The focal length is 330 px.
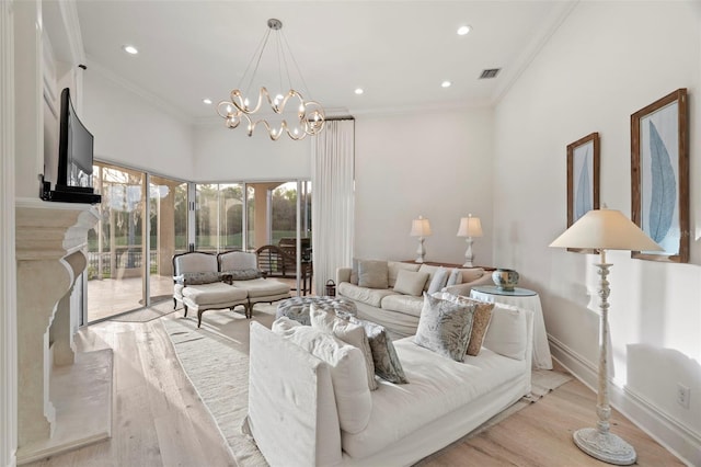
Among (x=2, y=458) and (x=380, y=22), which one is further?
(x=380, y=22)

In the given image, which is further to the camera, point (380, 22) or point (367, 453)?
point (380, 22)

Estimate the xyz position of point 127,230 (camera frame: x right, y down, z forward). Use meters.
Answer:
(-3.34, -0.04, 4.96)

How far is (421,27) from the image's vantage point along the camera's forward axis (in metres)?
3.39

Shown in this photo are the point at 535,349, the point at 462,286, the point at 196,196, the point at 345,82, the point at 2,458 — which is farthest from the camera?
the point at 196,196

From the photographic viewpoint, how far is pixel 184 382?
2.79m

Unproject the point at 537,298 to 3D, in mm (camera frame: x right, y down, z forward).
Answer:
(1753, 612, 3109)

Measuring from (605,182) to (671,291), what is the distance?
990 mm

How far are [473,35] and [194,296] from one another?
4.46 metres

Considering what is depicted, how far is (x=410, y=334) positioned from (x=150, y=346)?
2.88 m

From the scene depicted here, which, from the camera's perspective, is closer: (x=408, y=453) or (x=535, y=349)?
(x=408, y=453)

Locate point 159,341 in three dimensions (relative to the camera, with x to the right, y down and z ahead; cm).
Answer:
(-216, 122, 375)

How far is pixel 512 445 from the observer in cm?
196

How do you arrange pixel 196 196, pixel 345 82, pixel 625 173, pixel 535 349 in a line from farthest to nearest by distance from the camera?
pixel 196 196
pixel 345 82
pixel 535 349
pixel 625 173

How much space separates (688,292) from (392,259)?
4005 millimetres

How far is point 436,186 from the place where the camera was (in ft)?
17.9

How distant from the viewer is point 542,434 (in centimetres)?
207

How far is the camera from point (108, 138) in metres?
4.38

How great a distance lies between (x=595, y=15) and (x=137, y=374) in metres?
4.87

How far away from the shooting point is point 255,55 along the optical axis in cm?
392

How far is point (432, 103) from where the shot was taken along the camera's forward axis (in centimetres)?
536

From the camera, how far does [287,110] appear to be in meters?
5.82

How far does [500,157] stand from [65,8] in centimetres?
517
